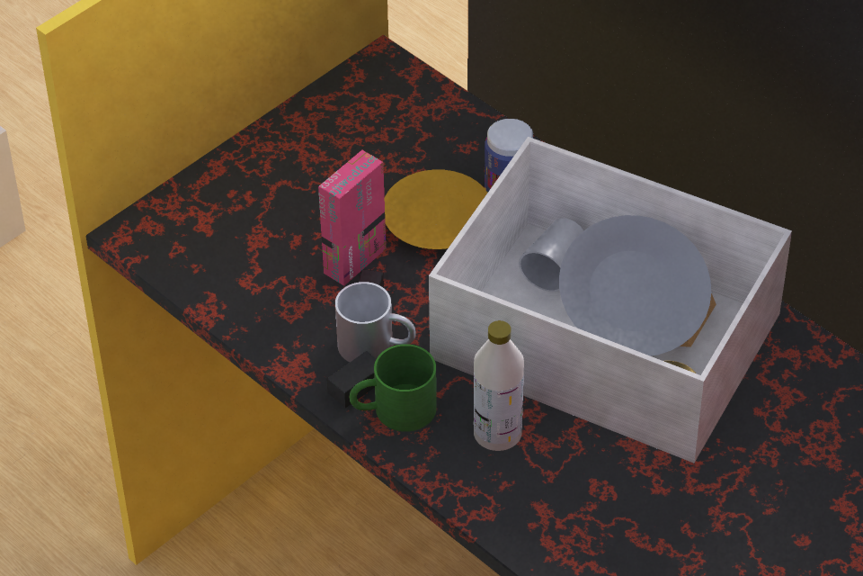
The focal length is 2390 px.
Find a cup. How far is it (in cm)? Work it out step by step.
Location: (548, 254)
Endpoints: (534, 285), (562, 218)
Apparent size = √((562 − 534)² + (285 − 218)²) = 73 px
Physical size ≈ 10.4 cm
Distance = focal length × physical size / apparent size = 2390 × 10.4 / 73 = 340.5 cm
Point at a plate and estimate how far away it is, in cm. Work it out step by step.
Location: (636, 283)
Endpoints: (565, 254), (707, 308)
Apparent size = √((707 − 565)² + (308 − 254)²) = 152 px
Physical size ≈ 20.8 cm
Distance = focal length × physical size / apparent size = 2390 × 20.8 / 152 = 327.1 cm
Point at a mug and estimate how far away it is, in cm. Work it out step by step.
Location: (367, 321)
Endpoints: (370, 282), (378, 355)
Apparent size = √((378 − 370)² + (355 − 282)²) = 73 px
Physical size ≈ 10.1 cm
Distance = focal length × physical size / apparent size = 2390 × 10.1 / 73 = 330.7 cm
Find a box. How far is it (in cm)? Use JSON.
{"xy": [351, 378], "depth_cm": 326.4}
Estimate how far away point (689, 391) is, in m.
3.104
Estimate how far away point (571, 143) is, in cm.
395.6
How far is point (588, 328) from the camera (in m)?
3.246
